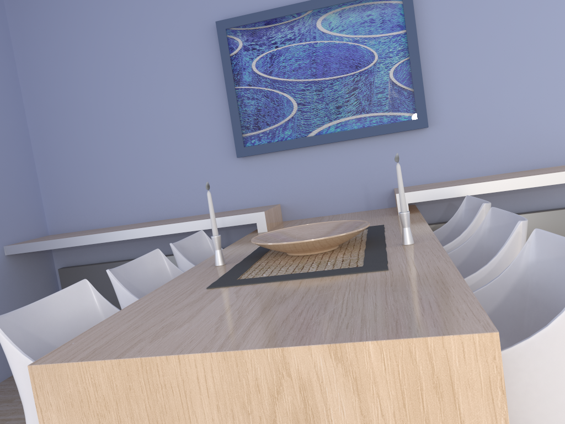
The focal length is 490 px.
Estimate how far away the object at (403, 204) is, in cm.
185.0
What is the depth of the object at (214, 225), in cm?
201.2
